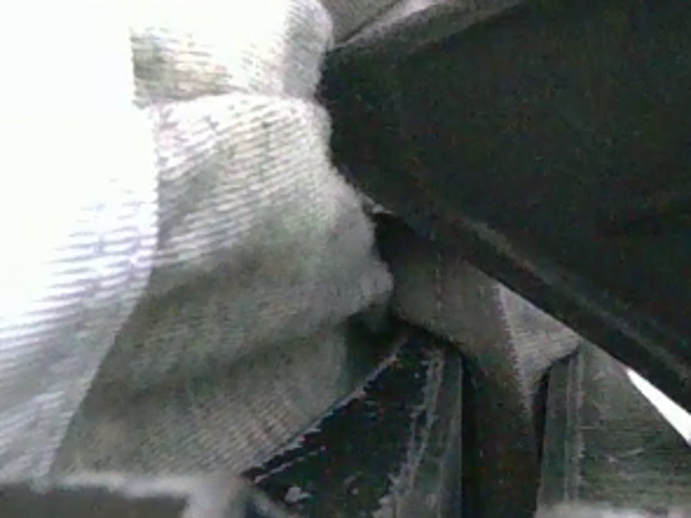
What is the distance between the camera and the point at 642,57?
Around 3.2 inches
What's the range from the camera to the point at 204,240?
Around 3.5 inches
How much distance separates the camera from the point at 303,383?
Around 4.6 inches
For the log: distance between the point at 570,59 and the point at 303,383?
Around 1.9 inches
